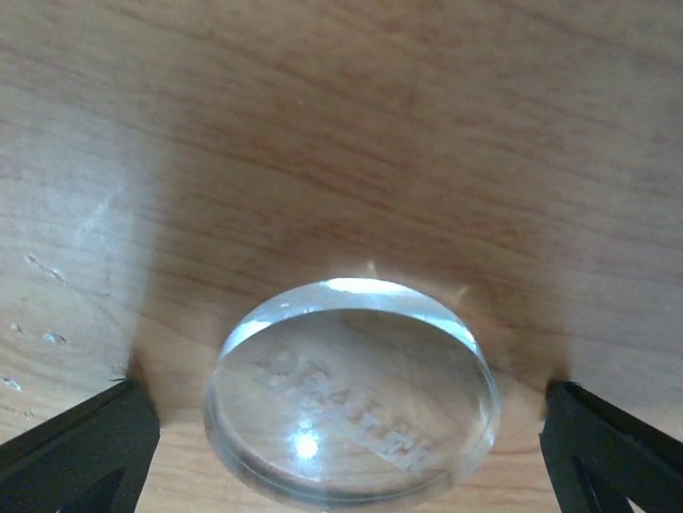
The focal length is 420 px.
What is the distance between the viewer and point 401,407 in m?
0.09

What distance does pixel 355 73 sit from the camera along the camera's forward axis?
62 mm

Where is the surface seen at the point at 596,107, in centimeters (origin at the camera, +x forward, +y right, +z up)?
(6.5, 4.0, 2.3)

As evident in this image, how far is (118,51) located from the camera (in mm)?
62

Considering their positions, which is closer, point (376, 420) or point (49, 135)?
point (49, 135)

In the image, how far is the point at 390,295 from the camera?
0.08 metres

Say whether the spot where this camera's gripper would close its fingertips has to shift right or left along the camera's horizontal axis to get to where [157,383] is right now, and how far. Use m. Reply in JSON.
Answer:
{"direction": "left", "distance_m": 0.042}

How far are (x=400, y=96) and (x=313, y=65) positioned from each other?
14 mm

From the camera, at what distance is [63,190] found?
0.07 meters

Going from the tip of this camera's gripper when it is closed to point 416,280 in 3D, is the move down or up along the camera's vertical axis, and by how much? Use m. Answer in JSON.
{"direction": "up", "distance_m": 0.029}

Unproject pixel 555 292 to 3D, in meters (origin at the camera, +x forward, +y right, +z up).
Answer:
(0.080, 0.041, -0.007)

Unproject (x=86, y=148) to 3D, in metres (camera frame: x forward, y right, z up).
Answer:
(0.068, -0.042, 0.018)

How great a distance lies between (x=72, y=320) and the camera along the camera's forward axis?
0.09 meters

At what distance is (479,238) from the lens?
7.5 cm

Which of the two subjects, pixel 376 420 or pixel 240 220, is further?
pixel 376 420

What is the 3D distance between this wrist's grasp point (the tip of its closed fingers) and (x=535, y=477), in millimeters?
54

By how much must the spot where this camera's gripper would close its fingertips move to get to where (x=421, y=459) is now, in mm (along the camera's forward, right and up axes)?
(5, 18, -15)

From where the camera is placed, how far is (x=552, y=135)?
67 mm

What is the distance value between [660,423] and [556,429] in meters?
0.03

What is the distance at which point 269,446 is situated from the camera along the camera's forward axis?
0.323ft

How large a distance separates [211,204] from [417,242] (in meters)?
0.04

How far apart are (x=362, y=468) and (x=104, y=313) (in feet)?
0.23

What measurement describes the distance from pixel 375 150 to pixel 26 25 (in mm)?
54

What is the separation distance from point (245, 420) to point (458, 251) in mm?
61
